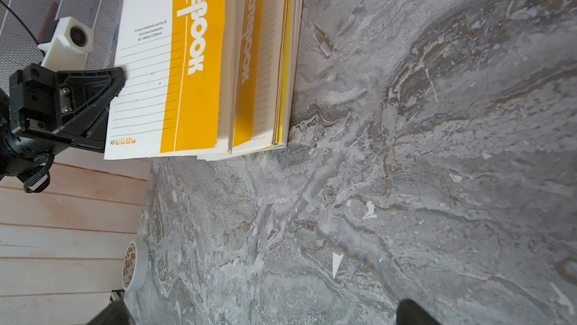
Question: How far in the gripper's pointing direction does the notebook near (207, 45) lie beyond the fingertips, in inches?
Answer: Around 8 inches to go.

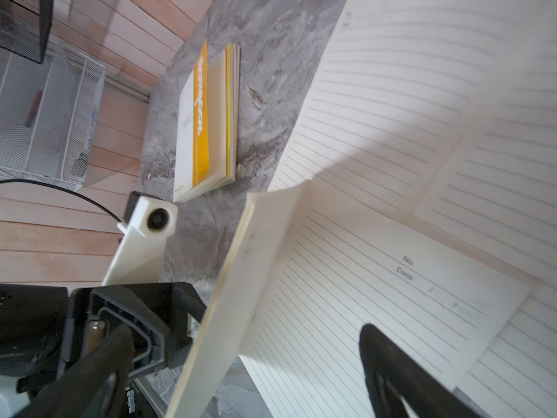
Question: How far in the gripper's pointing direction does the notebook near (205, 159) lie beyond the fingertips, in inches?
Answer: Around 10 inches to go.

